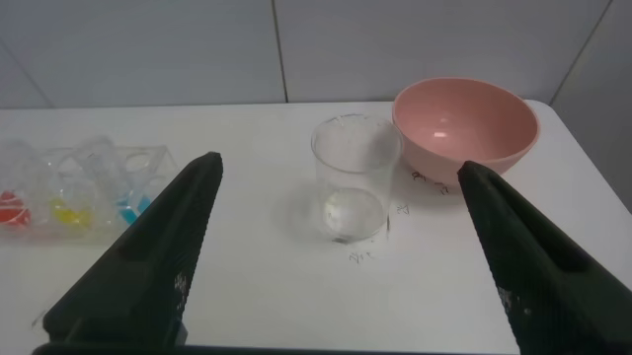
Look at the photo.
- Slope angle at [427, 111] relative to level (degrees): 47
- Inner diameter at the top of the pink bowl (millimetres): 144
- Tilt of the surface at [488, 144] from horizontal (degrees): 38
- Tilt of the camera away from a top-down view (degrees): 42
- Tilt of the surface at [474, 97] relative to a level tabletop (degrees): 65
